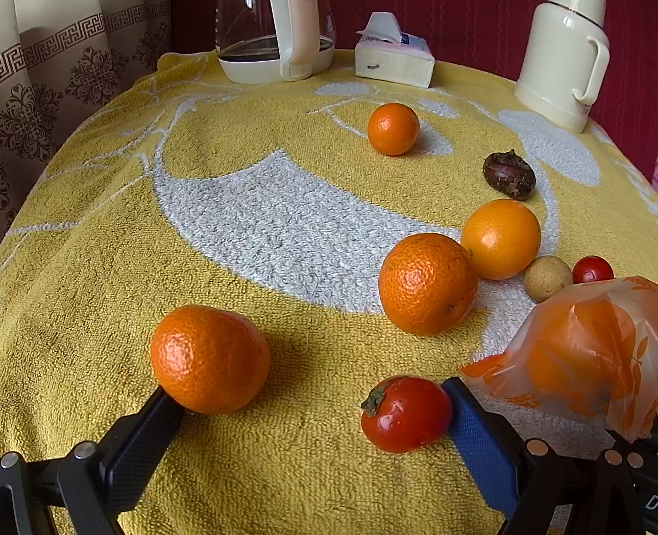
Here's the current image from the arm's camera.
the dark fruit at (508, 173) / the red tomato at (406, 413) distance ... 17.4cm
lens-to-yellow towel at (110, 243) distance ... 15.1cm
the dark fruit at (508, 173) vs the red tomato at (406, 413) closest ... The red tomato
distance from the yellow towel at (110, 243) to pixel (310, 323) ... 12.9cm
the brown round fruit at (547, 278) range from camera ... 12.2cm
